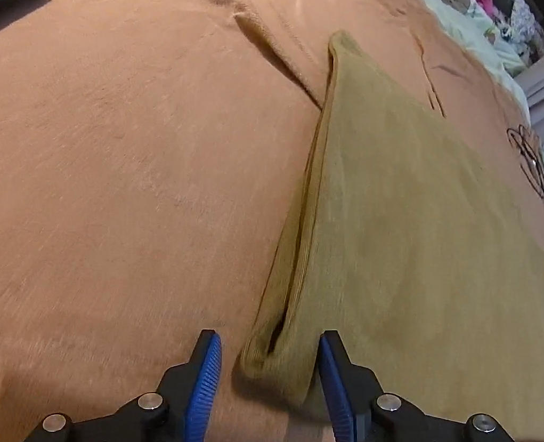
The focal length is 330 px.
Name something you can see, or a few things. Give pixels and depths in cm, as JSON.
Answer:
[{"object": "orange blanket", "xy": [78, 183], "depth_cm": 10.7}, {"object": "olive folded cloth", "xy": [424, 236], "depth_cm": 20.8}]

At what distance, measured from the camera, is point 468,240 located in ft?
0.827

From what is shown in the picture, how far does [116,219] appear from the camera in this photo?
0.360 ft

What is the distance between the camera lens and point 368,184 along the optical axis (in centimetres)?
19.6

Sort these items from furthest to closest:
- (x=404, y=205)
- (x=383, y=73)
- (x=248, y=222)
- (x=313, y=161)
(x=383, y=73), (x=404, y=205), (x=313, y=161), (x=248, y=222)

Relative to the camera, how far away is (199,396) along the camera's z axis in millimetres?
76

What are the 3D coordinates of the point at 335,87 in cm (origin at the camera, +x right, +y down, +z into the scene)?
(4.7, -9.9, 22.6)

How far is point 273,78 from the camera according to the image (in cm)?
20.0

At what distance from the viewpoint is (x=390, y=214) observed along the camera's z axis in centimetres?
19.6

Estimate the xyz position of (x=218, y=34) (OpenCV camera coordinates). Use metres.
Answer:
(-0.035, -0.126, 0.194)

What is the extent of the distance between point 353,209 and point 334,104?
0.082 m

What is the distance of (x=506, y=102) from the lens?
74.4 centimetres

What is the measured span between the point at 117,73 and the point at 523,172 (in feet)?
2.618

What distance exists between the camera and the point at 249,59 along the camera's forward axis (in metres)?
0.197

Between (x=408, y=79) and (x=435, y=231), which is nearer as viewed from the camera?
(x=435, y=231)

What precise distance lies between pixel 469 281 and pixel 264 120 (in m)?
0.197

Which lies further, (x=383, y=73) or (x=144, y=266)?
(x=383, y=73)
